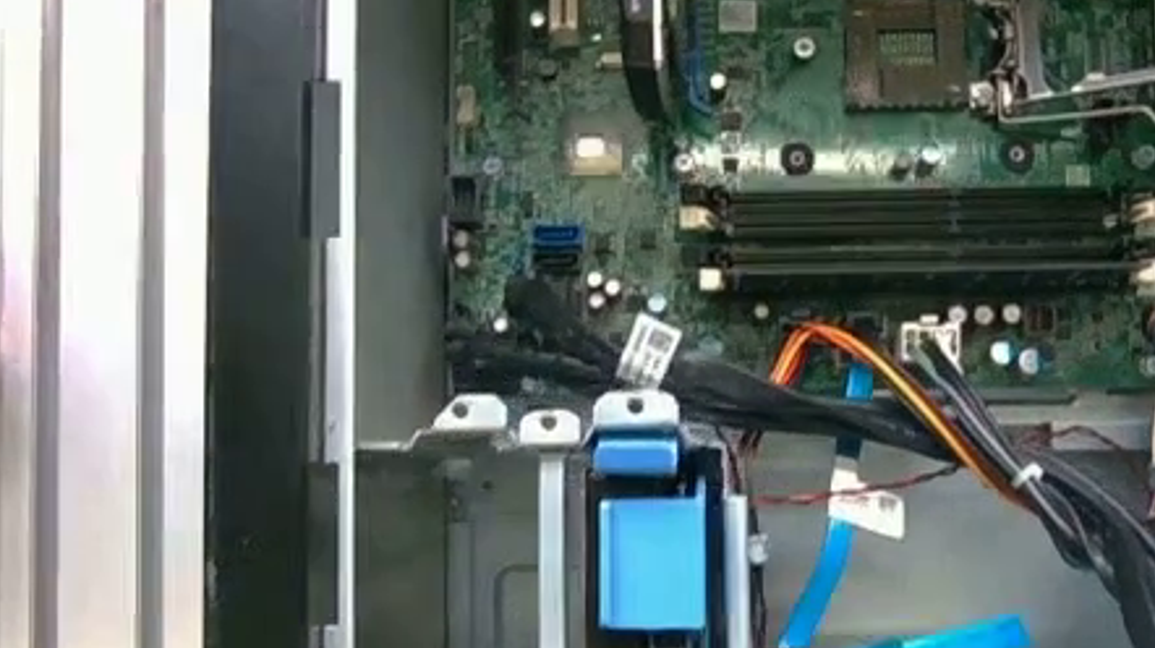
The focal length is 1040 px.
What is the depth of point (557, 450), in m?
0.215
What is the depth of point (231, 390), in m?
0.197
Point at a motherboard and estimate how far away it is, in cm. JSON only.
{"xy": [915, 14], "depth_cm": 35.4}
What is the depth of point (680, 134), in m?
0.357
